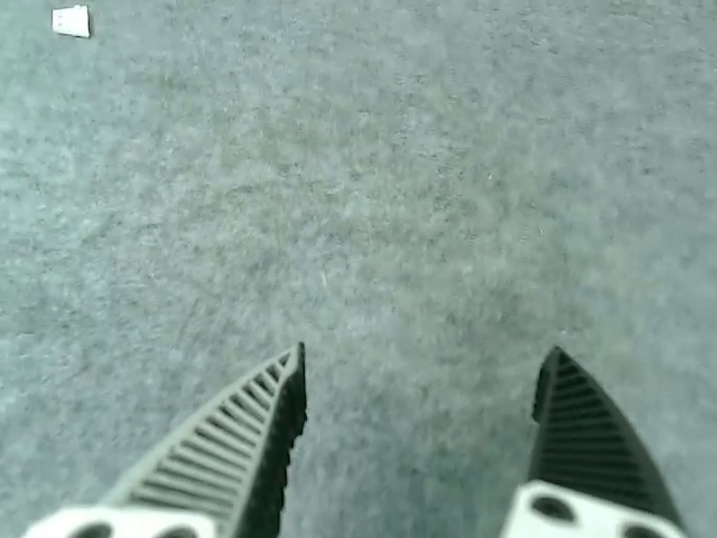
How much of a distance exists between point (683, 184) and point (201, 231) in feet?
0.777

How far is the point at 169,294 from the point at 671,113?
28.1cm

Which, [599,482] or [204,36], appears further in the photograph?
[204,36]

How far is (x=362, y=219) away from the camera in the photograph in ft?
0.763

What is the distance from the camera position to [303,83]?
10.99 inches

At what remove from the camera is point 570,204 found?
24.5 centimetres

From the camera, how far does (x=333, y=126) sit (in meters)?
0.263

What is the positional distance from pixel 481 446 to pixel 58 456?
14.6 cm

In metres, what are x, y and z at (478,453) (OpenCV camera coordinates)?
(0.043, 0.065, 0.181)

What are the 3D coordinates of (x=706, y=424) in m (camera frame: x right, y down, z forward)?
(0.131, 0.058, 0.190)

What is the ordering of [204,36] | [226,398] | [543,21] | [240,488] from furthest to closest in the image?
[543,21] > [204,36] > [226,398] > [240,488]

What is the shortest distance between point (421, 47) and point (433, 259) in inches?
5.94

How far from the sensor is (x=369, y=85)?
28.1 cm

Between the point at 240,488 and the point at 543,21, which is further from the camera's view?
the point at 543,21

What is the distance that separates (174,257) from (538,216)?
0.166m

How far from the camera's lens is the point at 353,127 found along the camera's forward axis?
264 mm

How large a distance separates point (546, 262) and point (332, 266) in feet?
0.312

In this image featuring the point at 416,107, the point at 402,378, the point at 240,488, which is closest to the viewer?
the point at 240,488

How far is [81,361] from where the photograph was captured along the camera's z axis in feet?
0.625

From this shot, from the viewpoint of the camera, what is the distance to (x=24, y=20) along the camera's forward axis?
296mm

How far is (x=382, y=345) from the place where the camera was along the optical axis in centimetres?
20.0

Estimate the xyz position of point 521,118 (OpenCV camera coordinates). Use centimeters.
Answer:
(8.9, -8.2, 27.5)

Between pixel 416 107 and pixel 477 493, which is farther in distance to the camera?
pixel 416 107
